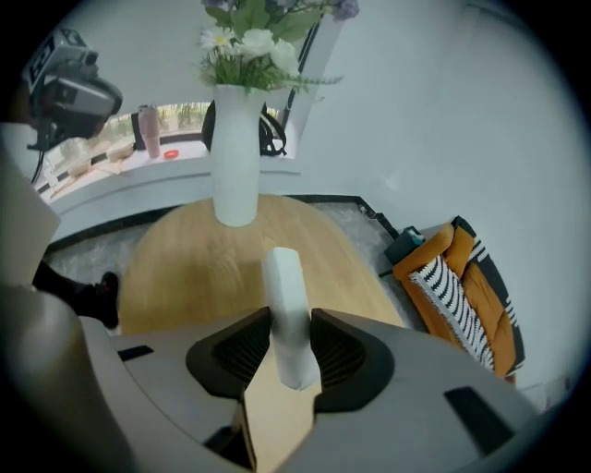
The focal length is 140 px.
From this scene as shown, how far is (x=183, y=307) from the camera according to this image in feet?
0.54

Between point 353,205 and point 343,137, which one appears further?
point 353,205

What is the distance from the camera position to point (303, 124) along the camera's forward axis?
646 mm

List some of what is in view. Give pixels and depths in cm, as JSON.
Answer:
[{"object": "white trash", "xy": [285, 306], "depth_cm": 9.9}]

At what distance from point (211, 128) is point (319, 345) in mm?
760

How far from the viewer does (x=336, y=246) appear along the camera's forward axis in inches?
12.63

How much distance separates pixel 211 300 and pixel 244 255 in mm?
95

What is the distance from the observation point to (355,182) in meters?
1.20

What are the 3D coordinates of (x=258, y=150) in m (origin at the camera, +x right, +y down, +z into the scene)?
(-0.055, -0.145, 0.199)

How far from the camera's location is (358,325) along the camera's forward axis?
6.5 cm

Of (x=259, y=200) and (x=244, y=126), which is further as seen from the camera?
(x=259, y=200)

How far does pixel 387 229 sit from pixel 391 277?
24.44 inches

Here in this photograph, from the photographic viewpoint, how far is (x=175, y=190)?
625 mm

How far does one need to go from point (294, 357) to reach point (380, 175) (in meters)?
1.62

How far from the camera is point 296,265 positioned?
11.4 centimetres

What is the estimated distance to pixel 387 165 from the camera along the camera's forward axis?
1118 millimetres

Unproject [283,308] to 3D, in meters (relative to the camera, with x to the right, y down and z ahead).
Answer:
(-0.007, 0.051, 0.098)

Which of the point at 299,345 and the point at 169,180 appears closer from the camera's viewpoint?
the point at 299,345
